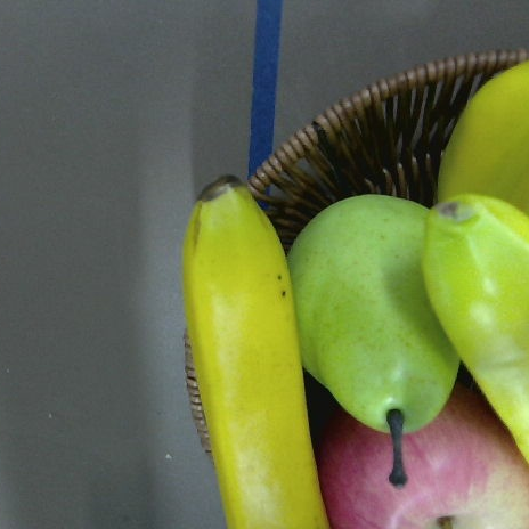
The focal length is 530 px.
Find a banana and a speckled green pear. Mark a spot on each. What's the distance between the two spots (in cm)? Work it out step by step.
Banana: pixel (238, 300), depth: about 15.9 cm
Speckled green pear: pixel (375, 346), depth: about 15.6 cm
Difference across the image: about 4.3 cm
Depth difference = 15.9 - 15.6 = 0.3 cm
Distance = sqrt(difference across the image^2 + depth difference^2) = sqrt(4.3^2 + 0.3^2) = 4.3 cm
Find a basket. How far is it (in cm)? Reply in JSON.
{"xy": [377, 141], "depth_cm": 20.0}
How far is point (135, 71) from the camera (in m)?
0.220
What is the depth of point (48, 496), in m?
0.281
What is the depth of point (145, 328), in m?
0.252
